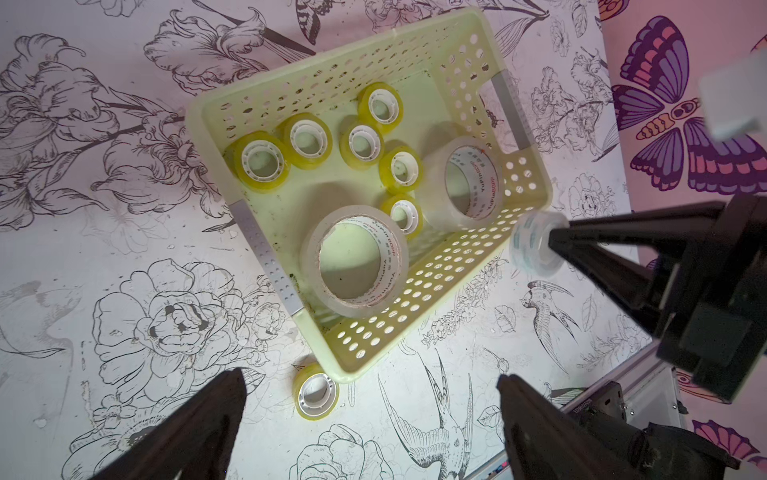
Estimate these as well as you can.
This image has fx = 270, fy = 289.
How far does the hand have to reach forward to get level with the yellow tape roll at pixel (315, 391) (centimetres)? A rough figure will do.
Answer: 11 cm
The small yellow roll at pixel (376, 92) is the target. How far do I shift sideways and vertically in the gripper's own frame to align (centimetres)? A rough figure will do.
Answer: Right 1 cm; up 9 cm
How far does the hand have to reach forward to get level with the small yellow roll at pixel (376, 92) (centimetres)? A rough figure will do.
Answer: 26 cm
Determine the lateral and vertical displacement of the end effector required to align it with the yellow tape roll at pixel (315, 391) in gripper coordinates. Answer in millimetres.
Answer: Left 54 mm; down 159 mm
